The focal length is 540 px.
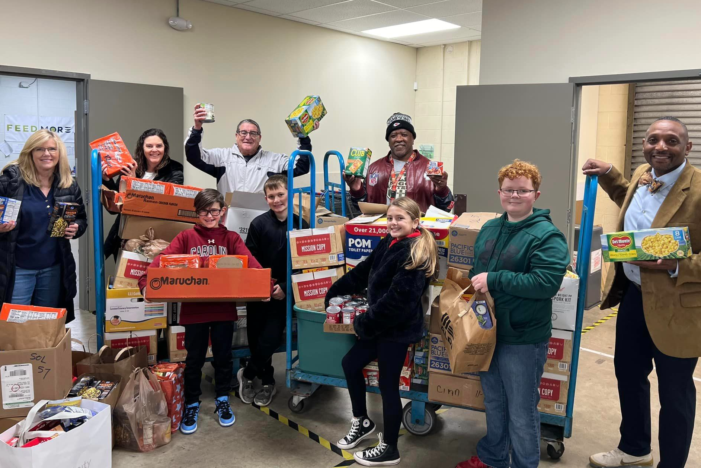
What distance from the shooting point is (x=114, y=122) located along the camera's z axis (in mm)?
5066

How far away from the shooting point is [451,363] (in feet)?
7.77

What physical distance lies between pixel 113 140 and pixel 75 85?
2.37 m

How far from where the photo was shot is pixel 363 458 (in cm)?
269

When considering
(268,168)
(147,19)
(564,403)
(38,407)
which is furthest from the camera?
(147,19)

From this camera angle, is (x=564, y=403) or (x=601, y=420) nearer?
(x=564, y=403)

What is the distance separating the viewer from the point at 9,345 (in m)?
2.48

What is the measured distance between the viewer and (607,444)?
9.78 feet

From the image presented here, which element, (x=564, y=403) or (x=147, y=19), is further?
(x=147, y=19)

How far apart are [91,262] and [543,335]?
436 cm

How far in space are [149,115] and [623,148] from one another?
542 cm

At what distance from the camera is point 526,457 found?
2322mm

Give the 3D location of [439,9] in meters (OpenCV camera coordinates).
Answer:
(1.00, -2.52, 6.07)

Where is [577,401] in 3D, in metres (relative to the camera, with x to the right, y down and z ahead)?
(1.49, 1.09, 3.53)

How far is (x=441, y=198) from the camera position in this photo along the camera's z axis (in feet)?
12.0

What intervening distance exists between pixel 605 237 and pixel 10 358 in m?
2.65

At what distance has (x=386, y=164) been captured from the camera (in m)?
3.90

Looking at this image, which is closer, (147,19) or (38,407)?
(38,407)

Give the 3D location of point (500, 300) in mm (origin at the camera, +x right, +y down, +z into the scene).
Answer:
(639, 282, 2297)

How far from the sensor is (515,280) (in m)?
2.18

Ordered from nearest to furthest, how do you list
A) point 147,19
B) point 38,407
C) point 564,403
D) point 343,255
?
point 38,407
point 564,403
point 343,255
point 147,19

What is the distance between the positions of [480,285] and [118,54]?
4419 mm

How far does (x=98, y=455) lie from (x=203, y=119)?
2058 mm
